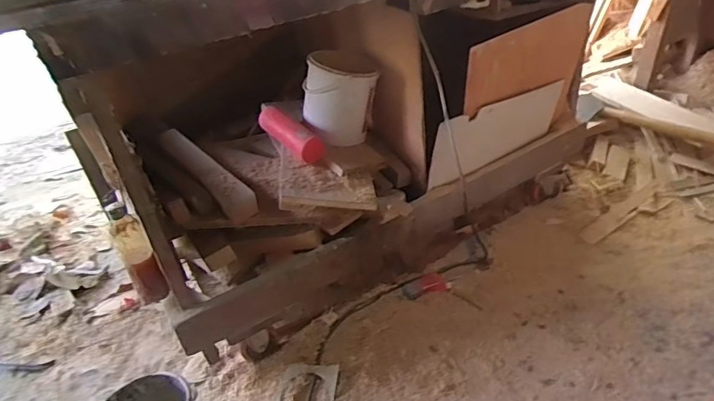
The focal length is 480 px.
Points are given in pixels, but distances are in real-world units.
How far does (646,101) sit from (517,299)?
1118 mm

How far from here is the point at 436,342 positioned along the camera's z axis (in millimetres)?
1174

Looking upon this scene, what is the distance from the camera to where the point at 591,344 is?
1131mm

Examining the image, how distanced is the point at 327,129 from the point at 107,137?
0.540 meters

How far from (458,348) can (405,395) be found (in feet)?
0.580

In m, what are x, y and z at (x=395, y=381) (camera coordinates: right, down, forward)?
(0.091, 0.422, 1.109)

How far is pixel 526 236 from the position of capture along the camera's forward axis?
1.452m

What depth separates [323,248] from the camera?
1.130 meters

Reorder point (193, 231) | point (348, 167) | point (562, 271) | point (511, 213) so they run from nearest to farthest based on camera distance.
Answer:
point (193, 231) → point (348, 167) → point (562, 271) → point (511, 213)

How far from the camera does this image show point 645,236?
139.2 cm

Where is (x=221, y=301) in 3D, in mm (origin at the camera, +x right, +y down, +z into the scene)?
(-299, 223, 1069)

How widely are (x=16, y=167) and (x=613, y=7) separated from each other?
3.116m

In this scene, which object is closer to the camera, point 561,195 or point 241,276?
point 241,276

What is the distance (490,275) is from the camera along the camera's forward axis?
52.12 inches

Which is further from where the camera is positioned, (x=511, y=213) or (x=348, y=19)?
(x=511, y=213)

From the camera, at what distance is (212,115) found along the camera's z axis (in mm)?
1586

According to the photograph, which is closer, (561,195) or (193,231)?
(193,231)

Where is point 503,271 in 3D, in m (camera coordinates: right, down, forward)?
(0.415, 0.201, 1.337)

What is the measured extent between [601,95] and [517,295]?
3.605 feet

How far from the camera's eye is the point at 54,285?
147.6 centimetres

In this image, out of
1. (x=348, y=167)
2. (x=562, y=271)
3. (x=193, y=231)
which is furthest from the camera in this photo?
(x=562, y=271)

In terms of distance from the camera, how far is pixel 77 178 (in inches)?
86.55

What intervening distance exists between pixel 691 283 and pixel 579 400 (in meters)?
0.529
